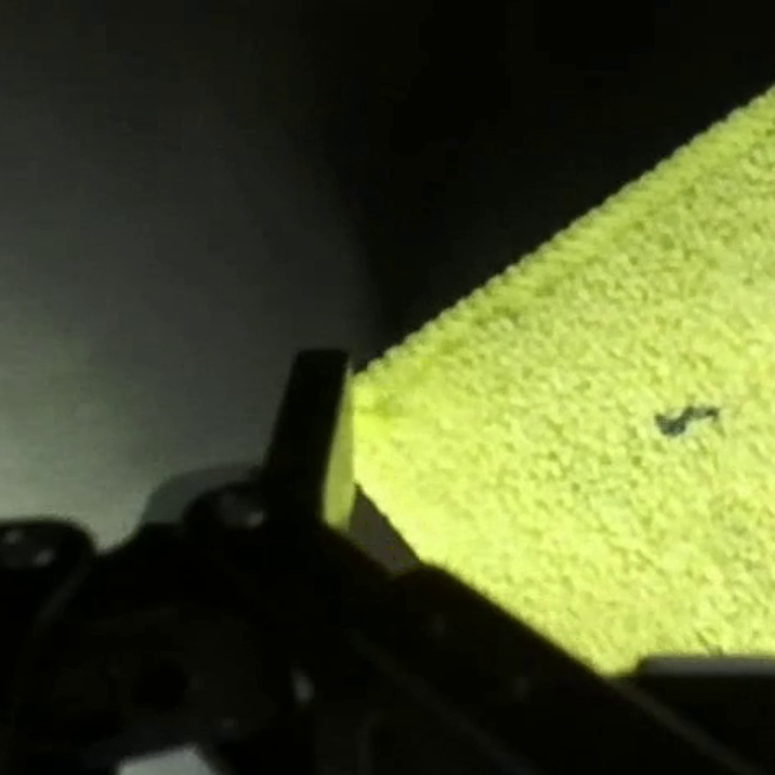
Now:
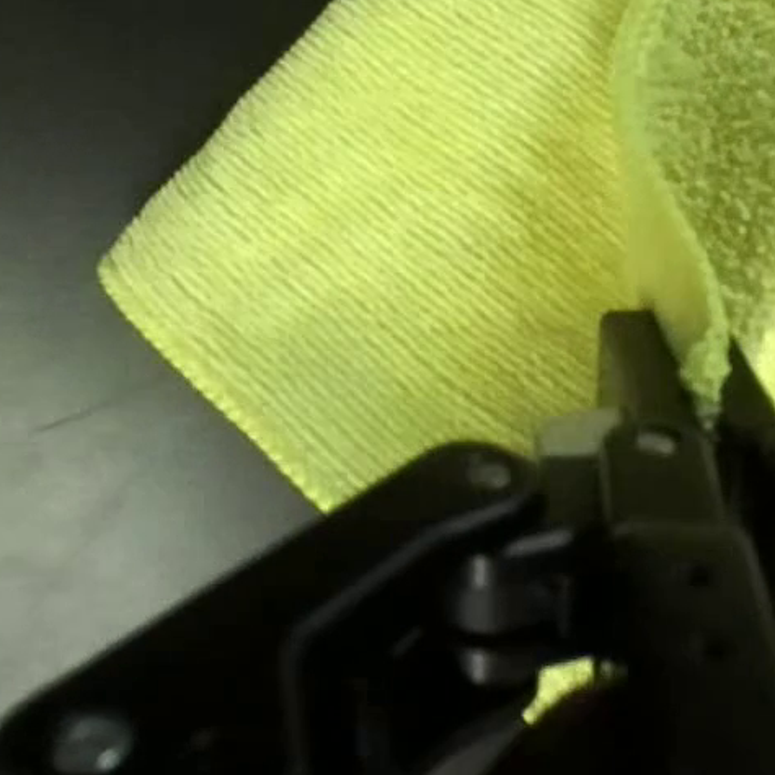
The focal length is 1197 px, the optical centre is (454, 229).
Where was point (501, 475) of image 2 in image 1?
on the gripper
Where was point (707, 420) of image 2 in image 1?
on the gripper
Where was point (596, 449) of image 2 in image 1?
on the gripper
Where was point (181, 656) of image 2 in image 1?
on the gripper
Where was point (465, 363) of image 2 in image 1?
out of view
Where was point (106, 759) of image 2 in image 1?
on the gripper
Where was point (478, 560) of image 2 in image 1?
on the gripper
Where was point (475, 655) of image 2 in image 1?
on the gripper
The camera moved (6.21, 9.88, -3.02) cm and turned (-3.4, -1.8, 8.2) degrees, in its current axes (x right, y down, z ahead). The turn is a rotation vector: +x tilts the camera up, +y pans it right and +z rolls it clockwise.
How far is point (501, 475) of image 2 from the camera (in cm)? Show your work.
In image 1: it moves with the camera, so can't triangulate
Estimated depth ~ 12.2 cm
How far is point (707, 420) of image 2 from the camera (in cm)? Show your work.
In image 1: it moves with the camera, so can't triangulate
Estimated depth ~ 15.4 cm
